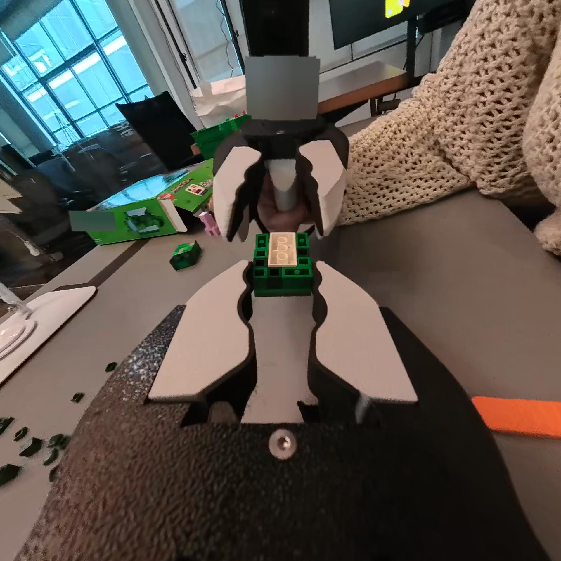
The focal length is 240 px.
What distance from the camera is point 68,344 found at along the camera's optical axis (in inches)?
11.53

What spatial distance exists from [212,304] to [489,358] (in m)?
0.17

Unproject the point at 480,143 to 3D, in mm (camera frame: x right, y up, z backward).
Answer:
(203, 139, -239)

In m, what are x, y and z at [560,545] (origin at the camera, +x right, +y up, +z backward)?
(0.107, -0.102, -0.090)

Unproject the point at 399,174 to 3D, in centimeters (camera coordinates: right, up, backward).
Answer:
(14.4, 12.8, -28.3)

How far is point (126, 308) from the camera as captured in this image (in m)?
0.32

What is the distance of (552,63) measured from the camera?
6.38 inches

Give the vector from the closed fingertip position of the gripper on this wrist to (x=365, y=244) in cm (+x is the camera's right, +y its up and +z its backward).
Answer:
(9.6, 3.1, -12.2)

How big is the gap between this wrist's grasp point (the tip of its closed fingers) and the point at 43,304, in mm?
479

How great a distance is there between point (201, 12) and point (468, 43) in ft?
15.15

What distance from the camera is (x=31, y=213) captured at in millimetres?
2457

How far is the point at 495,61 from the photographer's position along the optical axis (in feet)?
0.66

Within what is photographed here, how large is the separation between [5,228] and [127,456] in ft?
12.81

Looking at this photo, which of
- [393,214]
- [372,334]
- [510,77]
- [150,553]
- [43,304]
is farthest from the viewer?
[43,304]

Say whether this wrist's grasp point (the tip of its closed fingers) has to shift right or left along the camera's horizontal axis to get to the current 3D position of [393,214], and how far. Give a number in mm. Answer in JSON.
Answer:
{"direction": "right", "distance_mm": 141}

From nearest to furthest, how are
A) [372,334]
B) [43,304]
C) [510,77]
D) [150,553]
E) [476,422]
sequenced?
[150,553] < [476,422] < [372,334] < [510,77] < [43,304]

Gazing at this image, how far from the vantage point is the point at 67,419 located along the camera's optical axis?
0.21 meters

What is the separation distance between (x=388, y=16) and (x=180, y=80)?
2996mm

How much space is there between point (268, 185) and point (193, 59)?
474.8cm

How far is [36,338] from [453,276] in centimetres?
49.6

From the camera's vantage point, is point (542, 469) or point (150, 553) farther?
point (542, 469)

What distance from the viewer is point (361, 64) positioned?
305.9 centimetres

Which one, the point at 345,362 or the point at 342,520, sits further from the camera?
the point at 345,362

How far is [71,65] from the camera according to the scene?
3.77 metres

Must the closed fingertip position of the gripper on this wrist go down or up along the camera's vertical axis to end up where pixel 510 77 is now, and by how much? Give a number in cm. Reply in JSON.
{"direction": "up", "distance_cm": 16.2}

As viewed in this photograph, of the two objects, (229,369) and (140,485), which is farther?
(229,369)

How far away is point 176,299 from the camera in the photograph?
0.30 metres
